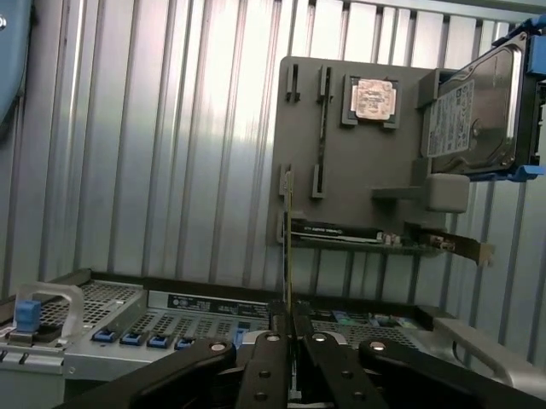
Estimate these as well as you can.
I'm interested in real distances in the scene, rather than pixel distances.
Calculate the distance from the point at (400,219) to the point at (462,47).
21.8 cm or so.
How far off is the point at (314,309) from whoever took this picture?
It's roughly 37.4 cm from the lens.
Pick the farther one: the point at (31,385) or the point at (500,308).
The point at (500,308) is further.
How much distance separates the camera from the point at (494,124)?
The point at (494,124) sits about 25.8 cm away.
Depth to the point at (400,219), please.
That's 38.5 cm.
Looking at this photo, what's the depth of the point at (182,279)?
Around 38.8 cm.
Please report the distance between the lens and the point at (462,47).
Close to 39.2 cm.
